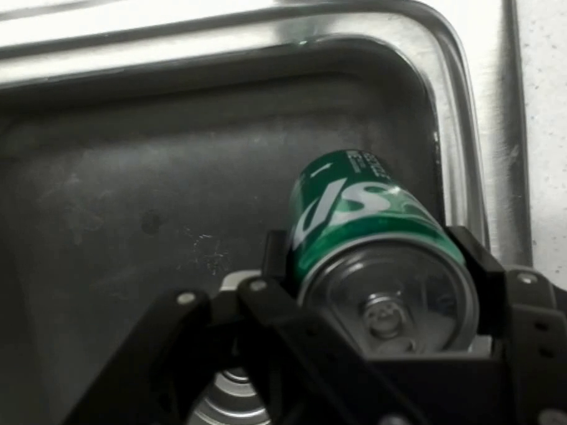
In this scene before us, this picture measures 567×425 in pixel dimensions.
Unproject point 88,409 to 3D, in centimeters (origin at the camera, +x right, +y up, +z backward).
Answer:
(-3.5, -3.6, -8.3)

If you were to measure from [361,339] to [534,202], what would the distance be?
21.5cm

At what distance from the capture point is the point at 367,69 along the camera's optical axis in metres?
0.32

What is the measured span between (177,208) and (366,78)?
0.646ft

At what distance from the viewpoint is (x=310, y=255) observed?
13.5 centimetres

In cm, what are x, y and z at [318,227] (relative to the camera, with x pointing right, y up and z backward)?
(1.1, -0.5, -14.3)

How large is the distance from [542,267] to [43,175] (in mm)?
401

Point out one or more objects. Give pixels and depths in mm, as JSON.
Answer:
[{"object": "steel sink", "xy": [129, 172], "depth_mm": 404}]

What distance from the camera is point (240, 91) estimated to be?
39.2 cm

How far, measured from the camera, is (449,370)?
0.10 m

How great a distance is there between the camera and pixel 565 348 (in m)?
0.09

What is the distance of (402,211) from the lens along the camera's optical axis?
0.14 meters

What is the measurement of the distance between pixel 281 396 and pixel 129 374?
0.04 m

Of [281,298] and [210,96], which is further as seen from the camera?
[210,96]

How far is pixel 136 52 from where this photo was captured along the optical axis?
27.2cm

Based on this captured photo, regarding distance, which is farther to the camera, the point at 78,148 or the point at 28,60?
the point at 78,148

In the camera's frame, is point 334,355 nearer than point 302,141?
Yes

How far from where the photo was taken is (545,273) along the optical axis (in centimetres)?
30.1
